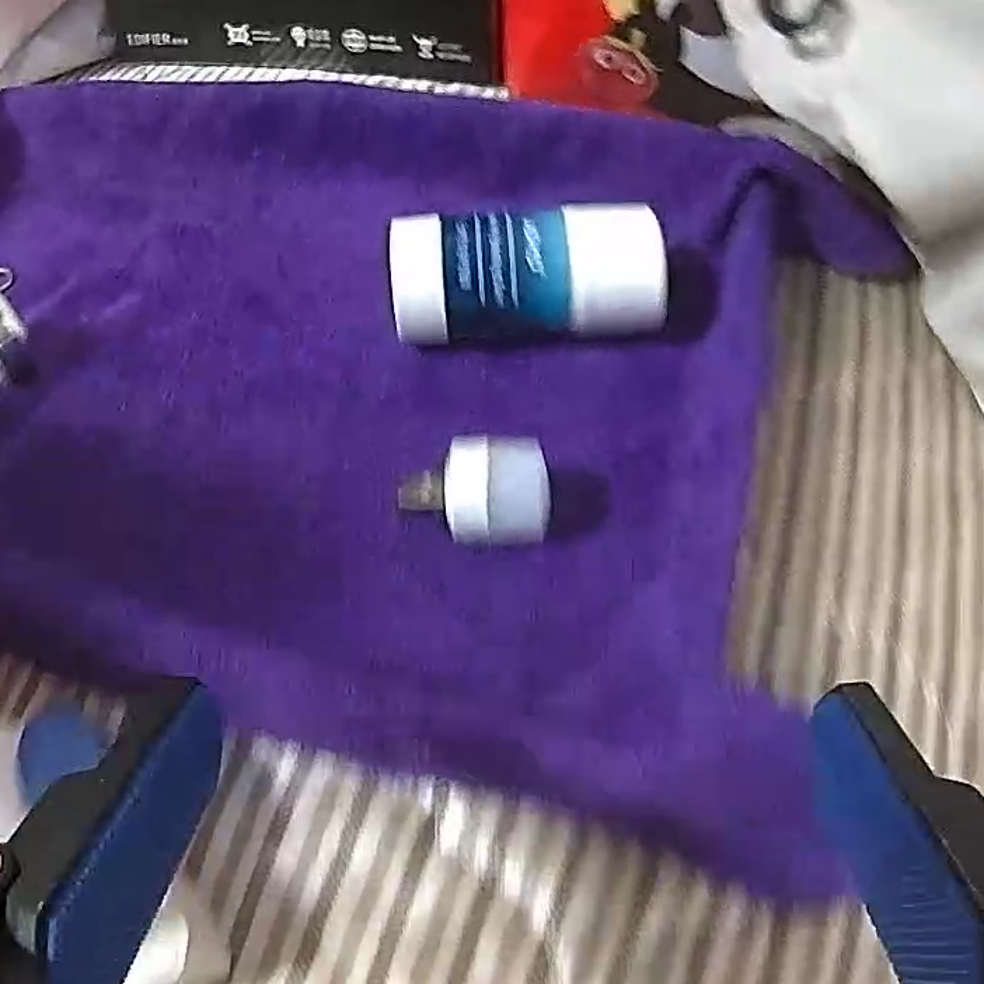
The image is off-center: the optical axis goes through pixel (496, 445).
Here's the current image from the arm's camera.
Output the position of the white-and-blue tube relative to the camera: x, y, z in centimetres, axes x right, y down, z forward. (0.3, -5.0, 23.0)
